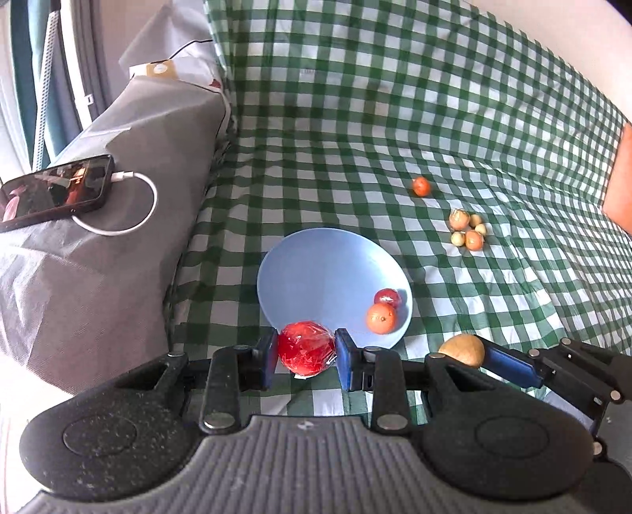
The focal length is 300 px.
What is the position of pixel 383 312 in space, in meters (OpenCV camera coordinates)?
(0.087, 0.057, 0.330)

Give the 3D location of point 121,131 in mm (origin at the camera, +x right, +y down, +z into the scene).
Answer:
(-220, -156, 270)

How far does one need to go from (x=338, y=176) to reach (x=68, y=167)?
0.444 meters

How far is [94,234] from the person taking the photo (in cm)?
20.3

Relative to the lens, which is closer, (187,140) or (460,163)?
(187,140)

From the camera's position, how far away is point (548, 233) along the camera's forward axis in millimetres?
521

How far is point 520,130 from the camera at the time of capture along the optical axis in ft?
1.955

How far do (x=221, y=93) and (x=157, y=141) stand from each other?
0.200 m

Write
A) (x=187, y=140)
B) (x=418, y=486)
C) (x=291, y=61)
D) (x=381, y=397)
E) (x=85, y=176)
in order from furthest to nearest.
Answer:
(x=291, y=61) → (x=187, y=140) → (x=85, y=176) → (x=381, y=397) → (x=418, y=486)

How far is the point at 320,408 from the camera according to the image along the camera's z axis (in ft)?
0.920

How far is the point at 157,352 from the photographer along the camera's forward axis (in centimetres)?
23.2

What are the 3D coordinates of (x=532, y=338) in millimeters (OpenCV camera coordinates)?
(359, 120, 358)

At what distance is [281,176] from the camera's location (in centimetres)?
50.9

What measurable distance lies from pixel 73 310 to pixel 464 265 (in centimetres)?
51.2

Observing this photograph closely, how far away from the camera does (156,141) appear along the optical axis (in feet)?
0.974

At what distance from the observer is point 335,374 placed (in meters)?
0.305

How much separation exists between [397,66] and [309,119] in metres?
0.239

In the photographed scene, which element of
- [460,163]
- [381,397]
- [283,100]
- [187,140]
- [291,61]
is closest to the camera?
[381,397]

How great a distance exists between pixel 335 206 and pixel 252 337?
26.4 cm

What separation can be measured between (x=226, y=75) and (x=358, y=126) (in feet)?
1.031

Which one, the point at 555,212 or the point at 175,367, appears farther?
the point at 555,212

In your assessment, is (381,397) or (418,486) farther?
(381,397)

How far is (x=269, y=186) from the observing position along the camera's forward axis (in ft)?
1.597
